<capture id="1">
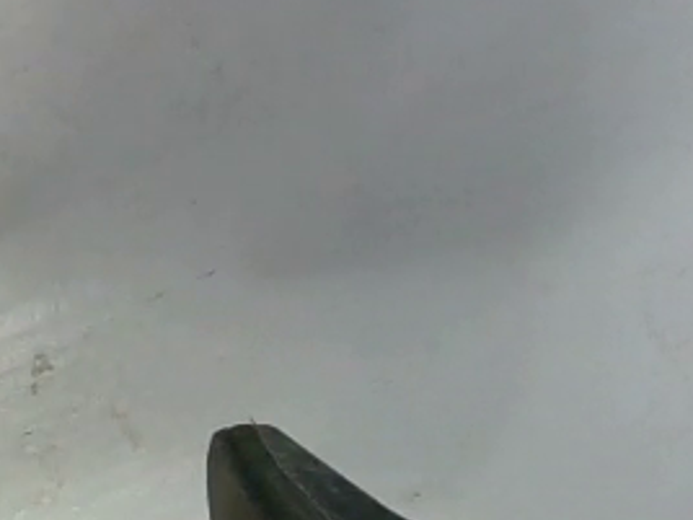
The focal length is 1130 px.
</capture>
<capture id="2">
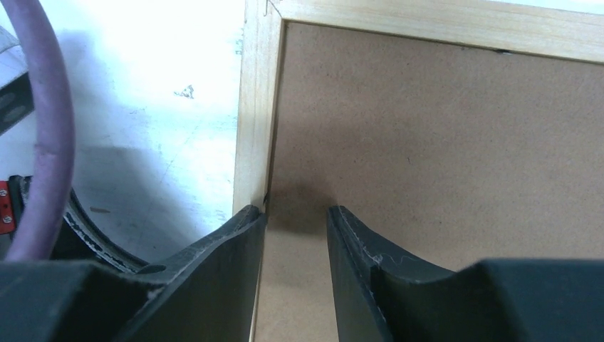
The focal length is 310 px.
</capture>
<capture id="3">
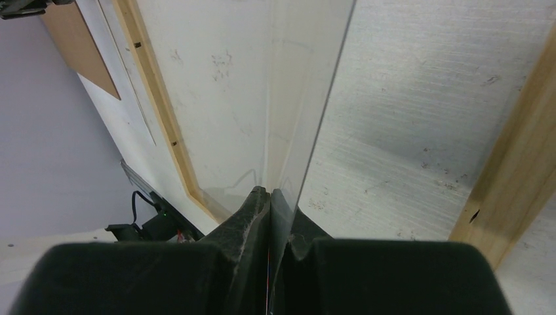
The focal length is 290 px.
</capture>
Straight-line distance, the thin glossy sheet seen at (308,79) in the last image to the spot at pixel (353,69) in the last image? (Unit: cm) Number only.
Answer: 3.0
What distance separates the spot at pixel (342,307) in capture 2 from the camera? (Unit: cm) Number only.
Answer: 10.0
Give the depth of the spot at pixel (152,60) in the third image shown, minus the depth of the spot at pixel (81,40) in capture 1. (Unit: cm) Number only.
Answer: 15.1
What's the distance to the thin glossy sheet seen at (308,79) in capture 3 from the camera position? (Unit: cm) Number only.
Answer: 16.2
